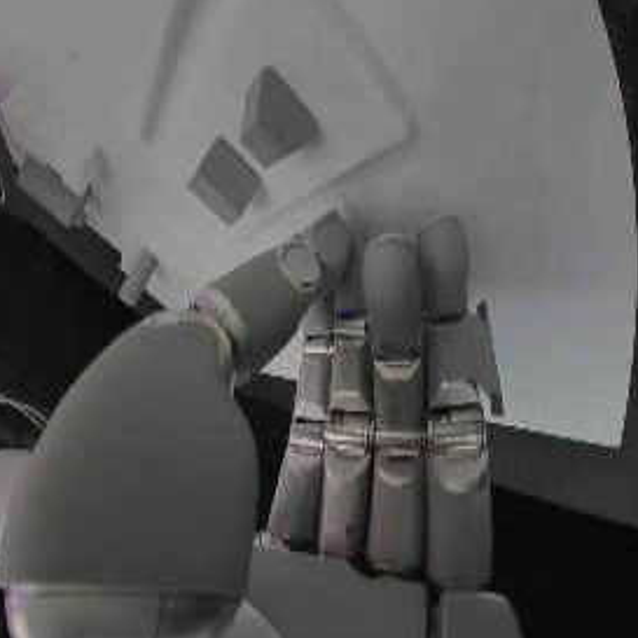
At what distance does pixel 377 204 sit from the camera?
0.364 feet

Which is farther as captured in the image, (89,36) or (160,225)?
(160,225)

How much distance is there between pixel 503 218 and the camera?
0.297ft

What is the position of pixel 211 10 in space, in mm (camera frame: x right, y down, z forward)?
(-29, -78, 78)

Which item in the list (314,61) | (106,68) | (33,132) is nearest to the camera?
(314,61)

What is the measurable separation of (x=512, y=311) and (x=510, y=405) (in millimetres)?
75

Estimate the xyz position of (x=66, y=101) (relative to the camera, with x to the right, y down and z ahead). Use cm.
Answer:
(-12.9, -10.1, 12.0)

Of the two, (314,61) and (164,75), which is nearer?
(314,61)

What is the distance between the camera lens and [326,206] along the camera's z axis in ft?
0.402

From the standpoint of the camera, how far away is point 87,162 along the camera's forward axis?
0.500ft

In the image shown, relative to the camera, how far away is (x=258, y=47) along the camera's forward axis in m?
0.077

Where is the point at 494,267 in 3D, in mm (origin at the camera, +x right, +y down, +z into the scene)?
(63, -16, 106)

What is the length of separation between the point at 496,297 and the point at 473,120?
0.198ft

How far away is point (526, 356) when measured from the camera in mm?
129

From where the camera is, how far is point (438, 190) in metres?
0.096

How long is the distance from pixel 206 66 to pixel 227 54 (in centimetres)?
1.4

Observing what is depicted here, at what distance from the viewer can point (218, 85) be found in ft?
0.305

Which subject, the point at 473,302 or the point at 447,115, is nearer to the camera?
the point at 447,115

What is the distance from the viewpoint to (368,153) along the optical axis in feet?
0.292

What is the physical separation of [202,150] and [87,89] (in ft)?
0.222

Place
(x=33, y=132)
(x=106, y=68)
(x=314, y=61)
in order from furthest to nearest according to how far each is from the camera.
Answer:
(x=33, y=132) → (x=106, y=68) → (x=314, y=61)

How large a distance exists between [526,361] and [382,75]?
117 mm
